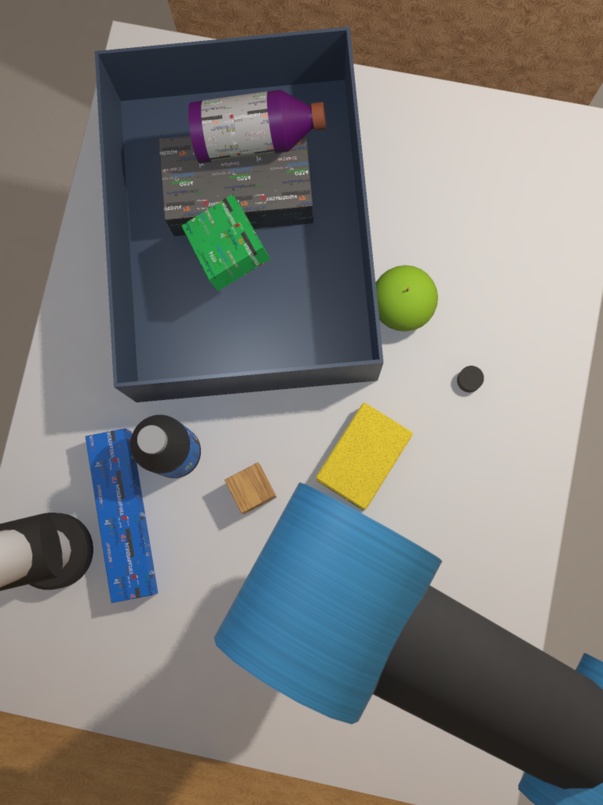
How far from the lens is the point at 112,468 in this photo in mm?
1074

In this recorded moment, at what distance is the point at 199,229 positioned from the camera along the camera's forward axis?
1052 mm

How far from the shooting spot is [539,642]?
1068 millimetres

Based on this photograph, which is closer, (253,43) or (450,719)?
(450,719)

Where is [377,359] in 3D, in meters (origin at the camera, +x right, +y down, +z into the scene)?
(0.087, -0.049, 1.037)

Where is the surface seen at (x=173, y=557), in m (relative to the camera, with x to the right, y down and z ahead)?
(-0.155, 0.187, 1.094)

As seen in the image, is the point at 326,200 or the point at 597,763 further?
the point at 326,200

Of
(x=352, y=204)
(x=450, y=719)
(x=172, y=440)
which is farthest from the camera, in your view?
(x=352, y=204)

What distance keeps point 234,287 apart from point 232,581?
362 mm

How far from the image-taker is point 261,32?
4.921 ft

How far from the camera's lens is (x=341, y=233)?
1.14 meters

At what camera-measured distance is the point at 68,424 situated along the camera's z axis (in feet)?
3.68

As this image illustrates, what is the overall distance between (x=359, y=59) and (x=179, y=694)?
105.1 centimetres

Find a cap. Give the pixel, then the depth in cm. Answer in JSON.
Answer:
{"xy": [470, 379], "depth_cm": 109.6}

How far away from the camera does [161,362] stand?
3.694 ft

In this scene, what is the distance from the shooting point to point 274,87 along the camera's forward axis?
46.19 inches

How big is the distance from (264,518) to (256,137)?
445mm

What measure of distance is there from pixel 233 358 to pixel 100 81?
36.1cm
